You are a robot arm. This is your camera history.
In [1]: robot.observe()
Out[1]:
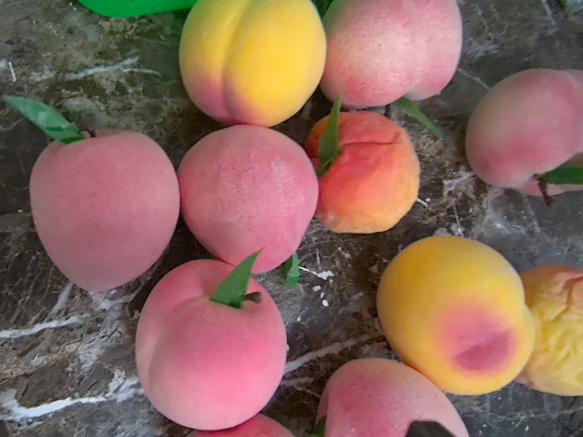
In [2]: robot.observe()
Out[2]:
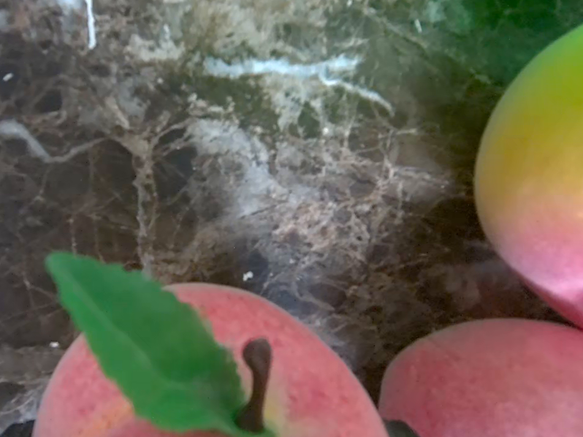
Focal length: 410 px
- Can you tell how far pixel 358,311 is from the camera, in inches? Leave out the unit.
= 6
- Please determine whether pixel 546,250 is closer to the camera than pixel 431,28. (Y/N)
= Y
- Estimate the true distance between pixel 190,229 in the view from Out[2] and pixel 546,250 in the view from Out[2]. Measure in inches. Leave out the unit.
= 3
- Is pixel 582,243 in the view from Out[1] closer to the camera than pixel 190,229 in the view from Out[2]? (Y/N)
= N
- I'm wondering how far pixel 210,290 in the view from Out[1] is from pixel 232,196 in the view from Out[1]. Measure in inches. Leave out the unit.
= 2
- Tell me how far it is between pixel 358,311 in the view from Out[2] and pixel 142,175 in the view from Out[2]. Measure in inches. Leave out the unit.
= 3
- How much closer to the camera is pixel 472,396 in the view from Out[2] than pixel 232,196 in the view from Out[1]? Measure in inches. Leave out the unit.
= 4
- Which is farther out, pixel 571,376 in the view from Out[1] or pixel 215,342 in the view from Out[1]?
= pixel 571,376 in the view from Out[1]
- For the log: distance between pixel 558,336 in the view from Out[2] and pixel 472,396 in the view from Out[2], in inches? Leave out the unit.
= 1
